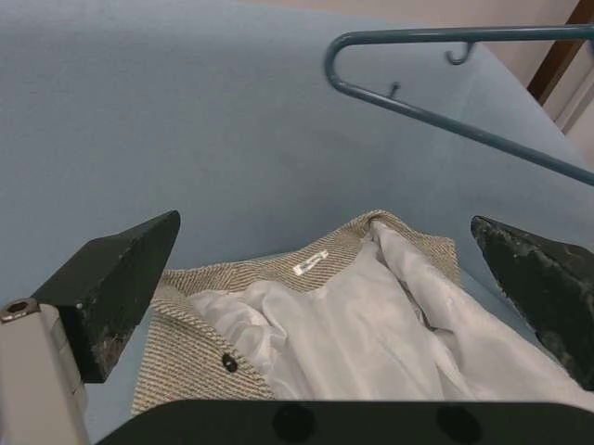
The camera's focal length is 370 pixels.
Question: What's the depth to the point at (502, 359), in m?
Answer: 0.412 meters

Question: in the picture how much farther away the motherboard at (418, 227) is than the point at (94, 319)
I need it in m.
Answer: no motherboard in this image

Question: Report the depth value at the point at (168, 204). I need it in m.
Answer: 0.457 meters

